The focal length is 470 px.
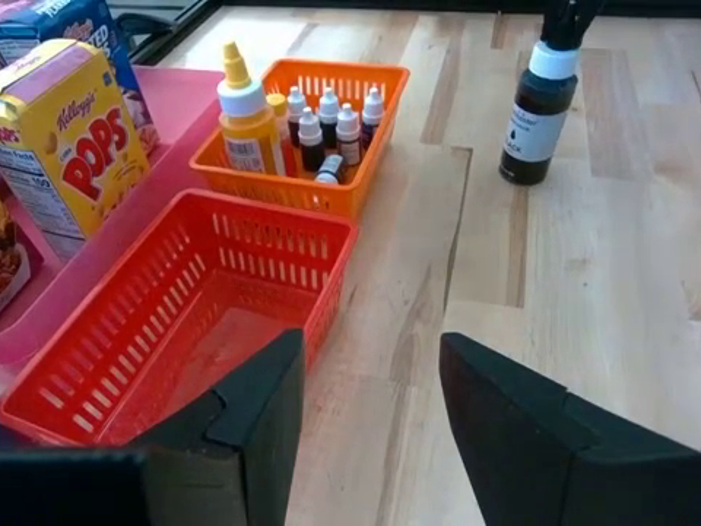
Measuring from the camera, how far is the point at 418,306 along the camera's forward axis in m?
0.286

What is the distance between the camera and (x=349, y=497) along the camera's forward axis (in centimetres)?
21.5

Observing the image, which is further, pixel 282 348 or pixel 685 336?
pixel 685 336

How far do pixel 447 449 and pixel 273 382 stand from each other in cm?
17.6

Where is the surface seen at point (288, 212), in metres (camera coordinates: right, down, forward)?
(-0.034, -0.028, 0.260)

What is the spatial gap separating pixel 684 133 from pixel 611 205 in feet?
0.386

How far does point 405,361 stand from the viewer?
261mm

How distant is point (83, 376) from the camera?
223 millimetres

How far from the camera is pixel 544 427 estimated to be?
2.58 inches

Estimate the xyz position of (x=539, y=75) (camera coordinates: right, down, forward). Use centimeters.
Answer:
(11.8, -11.8, 30.2)

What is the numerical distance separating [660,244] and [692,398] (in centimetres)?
10.8

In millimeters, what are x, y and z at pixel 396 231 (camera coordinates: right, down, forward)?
(31, -22, 330)

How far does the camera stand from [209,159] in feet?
1.009

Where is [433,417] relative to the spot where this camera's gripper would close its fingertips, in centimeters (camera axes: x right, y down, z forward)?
(3.6, 5.7, 12.9)

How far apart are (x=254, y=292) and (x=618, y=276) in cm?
22.3

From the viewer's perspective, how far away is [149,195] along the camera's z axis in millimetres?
271

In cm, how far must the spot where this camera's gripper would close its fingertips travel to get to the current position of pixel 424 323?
17.2

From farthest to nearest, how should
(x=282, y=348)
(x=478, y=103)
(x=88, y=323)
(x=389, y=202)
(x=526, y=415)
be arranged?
(x=478, y=103), (x=389, y=202), (x=88, y=323), (x=282, y=348), (x=526, y=415)

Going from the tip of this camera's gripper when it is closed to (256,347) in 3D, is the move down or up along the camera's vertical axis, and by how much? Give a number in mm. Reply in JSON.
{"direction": "down", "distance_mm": 28}

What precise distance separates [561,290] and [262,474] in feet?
0.861

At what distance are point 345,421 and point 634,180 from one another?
277 millimetres

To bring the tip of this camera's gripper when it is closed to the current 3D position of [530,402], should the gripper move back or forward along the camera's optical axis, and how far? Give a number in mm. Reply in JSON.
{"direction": "back", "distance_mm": 38}

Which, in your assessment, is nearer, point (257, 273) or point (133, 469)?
point (133, 469)

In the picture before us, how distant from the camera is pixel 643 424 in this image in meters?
0.232

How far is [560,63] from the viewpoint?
0.293 m

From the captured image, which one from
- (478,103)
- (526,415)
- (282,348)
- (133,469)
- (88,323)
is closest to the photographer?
(133,469)

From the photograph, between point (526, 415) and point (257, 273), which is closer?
point (526, 415)
